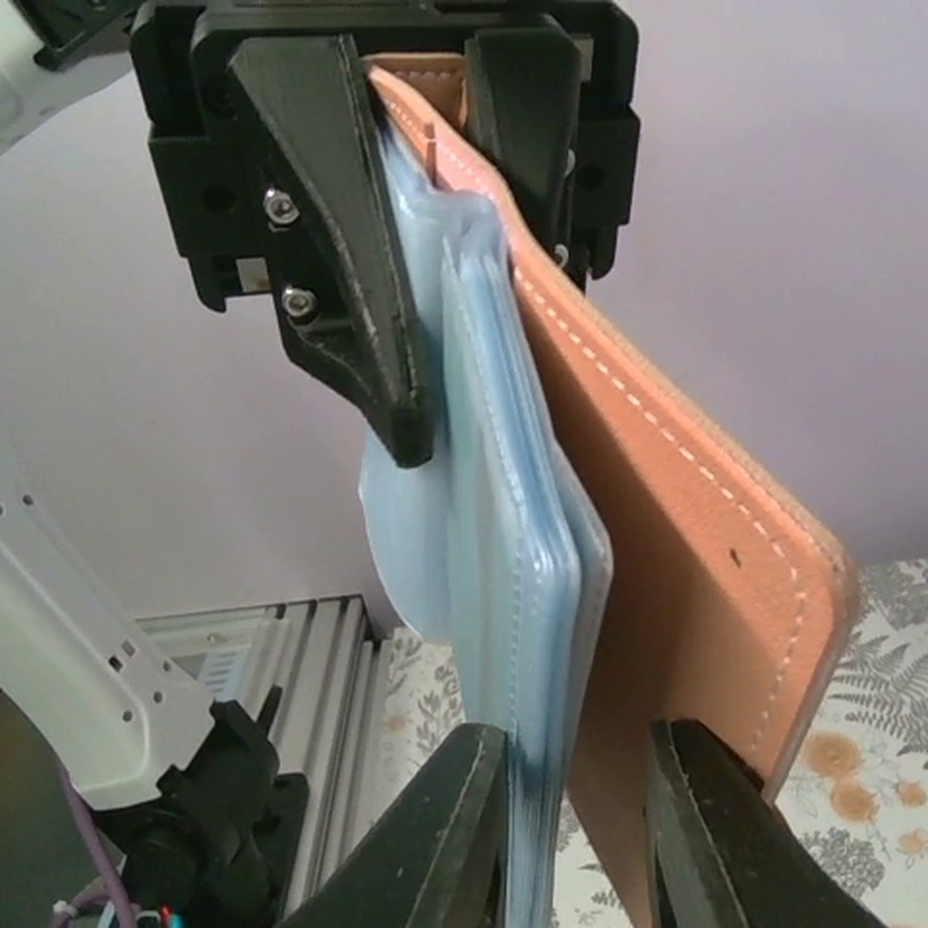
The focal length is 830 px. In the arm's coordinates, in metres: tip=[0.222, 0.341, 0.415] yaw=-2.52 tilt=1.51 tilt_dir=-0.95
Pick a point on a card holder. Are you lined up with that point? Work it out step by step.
Card holder: at (729, 613)
Where the gripper would land if lowered vertically: (588, 766)
Offset right in the picture: about 0.015 m
Offset up in the picture: about -0.002 m
Picture right, in the arm's axes = (cos(yaw), sin(yaw)) = (cos(-2.52), sin(-2.52)) = (-0.813, -0.582)
Picture up, in the arm's axes = (-sin(yaw), cos(yaw)) = (0.582, -0.813)
Move = offset right * picture right + offset up * picture up = 0.015 * (-0.813, -0.582) + (-0.002) * (0.582, -0.813) = (-0.013, -0.007) m
New position = tip + move = (0.222, 0.341) + (-0.013, -0.007) = (0.209, 0.334) m
Length of the move = sqrt((-0.013)^2 + (-0.007)^2) = 0.015 m
Lined up (within 0.02 m)? 0.015 < 0.02, so yes
